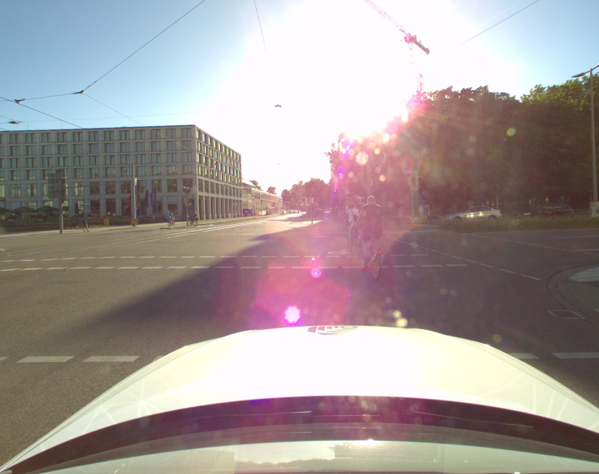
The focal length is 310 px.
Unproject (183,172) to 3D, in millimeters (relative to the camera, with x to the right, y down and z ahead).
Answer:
(-27668, -15723, 76787)

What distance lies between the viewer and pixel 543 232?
525 inches

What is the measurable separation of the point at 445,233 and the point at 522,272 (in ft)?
29.0

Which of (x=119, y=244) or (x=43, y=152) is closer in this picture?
(x=119, y=244)

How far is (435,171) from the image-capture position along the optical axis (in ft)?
106

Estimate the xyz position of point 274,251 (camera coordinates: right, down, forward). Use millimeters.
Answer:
(-831, 488, 11422)

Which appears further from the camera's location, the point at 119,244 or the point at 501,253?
the point at 119,244

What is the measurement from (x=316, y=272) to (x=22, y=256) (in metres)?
12.4

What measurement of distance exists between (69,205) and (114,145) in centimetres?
1792

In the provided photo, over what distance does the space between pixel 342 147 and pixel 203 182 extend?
160 ft

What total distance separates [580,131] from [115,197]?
88.8 m

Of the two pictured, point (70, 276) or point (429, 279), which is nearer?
point (429, 279)

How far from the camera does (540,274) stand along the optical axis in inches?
253

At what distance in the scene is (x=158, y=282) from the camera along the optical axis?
7143 millimetres

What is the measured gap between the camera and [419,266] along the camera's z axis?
787cm

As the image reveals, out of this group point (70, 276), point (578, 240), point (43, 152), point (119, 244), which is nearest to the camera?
point (70, 276)

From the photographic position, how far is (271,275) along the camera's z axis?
24.3 feet

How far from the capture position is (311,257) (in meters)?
9.94

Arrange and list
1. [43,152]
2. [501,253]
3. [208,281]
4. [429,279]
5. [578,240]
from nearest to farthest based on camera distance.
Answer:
[429,279]
[208,281]
[501,253]
[578,240]
[43,152]

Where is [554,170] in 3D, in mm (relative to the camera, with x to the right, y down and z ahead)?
(28277, -7174, 30909)

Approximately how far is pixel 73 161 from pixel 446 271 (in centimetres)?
9421

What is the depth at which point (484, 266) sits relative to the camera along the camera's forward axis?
751 cm

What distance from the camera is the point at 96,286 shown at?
22.4ft
